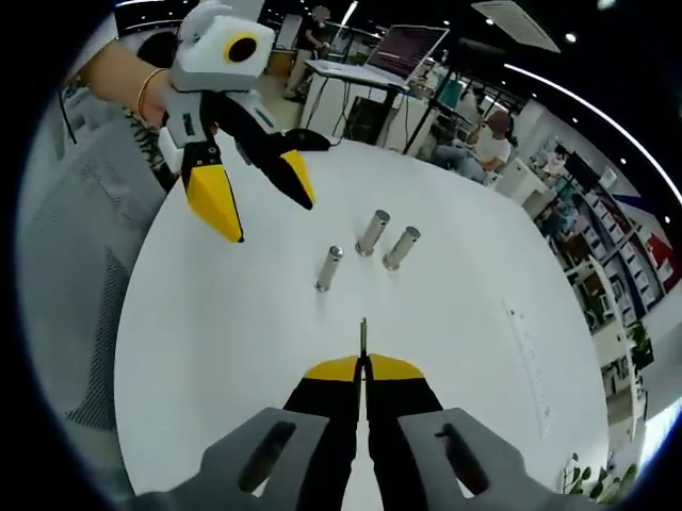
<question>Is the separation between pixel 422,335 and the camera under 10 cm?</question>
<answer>No.</answer>
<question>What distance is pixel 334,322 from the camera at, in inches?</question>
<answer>It's 9.1 in away.</answer>
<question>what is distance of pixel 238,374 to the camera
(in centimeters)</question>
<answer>The camera is 16.6 cm from pixel 238,374.</answer>
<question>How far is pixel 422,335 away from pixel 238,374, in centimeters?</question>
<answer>approx 21.0 cm</answer>
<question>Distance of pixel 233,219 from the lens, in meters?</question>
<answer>Pixel 233,219 sits about 0.105 m away.</answer>
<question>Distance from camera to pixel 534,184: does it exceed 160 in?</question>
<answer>No.</answer>
